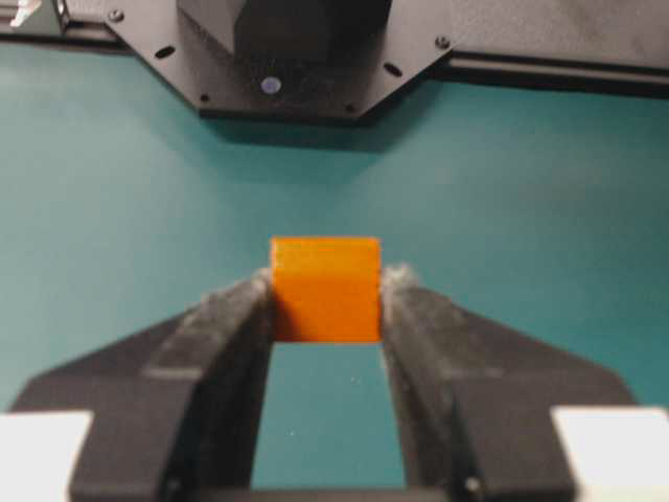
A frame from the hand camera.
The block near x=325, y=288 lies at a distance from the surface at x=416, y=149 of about 9.0 in.
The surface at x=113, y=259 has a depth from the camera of 12.4 in.
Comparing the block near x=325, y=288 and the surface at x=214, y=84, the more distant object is the surface at x=214, y=84.
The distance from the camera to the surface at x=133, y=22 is 13.8 in.
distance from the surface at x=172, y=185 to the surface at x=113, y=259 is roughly 1.9 in
